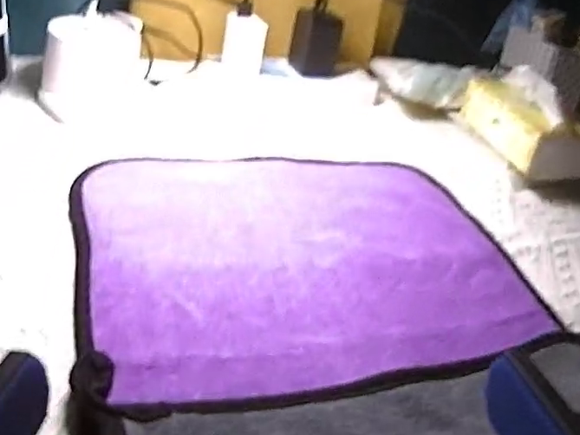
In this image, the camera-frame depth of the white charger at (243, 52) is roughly 49.6 cm.
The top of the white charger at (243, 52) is 7.6 cm above the table.
